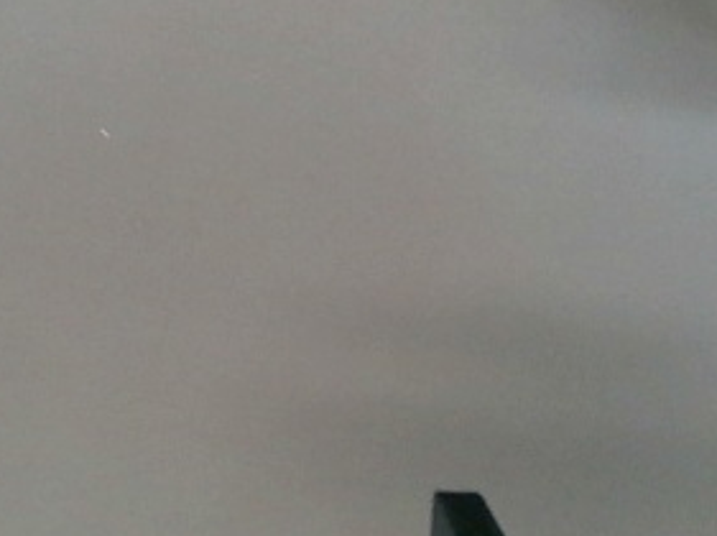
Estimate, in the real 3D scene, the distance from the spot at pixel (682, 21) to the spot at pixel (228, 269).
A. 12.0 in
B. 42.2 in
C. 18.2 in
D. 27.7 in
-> A
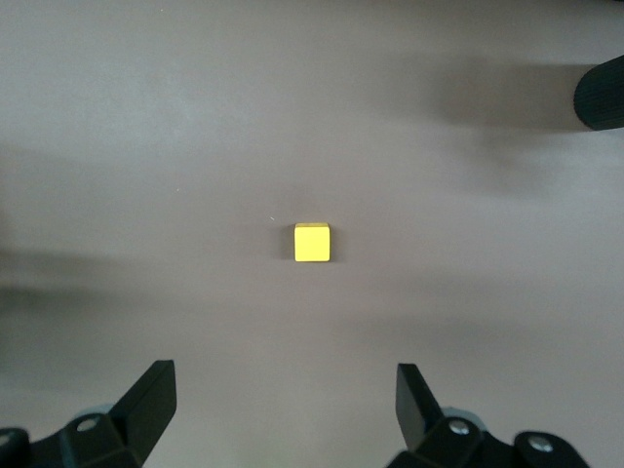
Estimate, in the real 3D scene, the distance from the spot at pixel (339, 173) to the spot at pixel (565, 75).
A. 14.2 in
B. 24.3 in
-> A
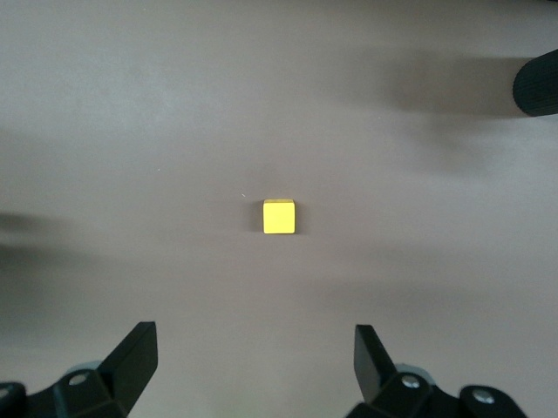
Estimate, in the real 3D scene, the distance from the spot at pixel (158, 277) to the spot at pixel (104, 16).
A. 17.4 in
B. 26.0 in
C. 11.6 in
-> A
